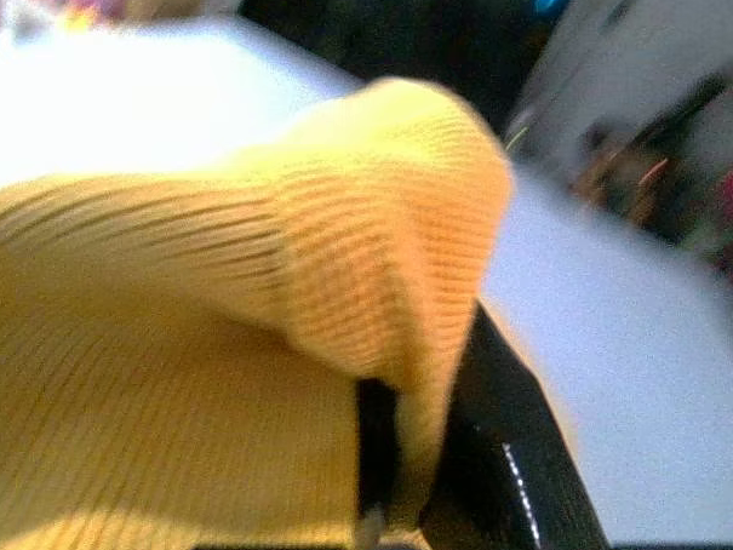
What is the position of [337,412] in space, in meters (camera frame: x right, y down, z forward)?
(-0.004, 0.017, 0.063)

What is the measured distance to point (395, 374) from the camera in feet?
0.195

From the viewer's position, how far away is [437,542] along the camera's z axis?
61mm

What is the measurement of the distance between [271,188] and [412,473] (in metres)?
0.039

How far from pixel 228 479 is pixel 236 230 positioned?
0.031 meters

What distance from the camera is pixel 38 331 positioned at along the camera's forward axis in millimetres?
62

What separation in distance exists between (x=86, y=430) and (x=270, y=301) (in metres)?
0.028

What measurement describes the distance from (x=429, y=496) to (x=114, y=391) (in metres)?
0.042

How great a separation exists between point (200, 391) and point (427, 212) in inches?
1.47

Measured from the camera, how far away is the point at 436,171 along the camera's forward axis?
0.065 m

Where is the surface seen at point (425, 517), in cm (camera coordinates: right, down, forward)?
(0.8, 3.1, 6.4)

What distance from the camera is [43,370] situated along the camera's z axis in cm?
6.1

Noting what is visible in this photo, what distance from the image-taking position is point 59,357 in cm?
6.2

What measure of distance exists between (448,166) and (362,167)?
14mm

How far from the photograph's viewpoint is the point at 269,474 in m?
0.061

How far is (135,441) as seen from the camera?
2.38 inches

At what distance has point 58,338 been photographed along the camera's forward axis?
6.2 cm

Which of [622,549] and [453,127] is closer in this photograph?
[622,549]

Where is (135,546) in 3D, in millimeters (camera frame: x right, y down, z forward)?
(-26, 31, 56)
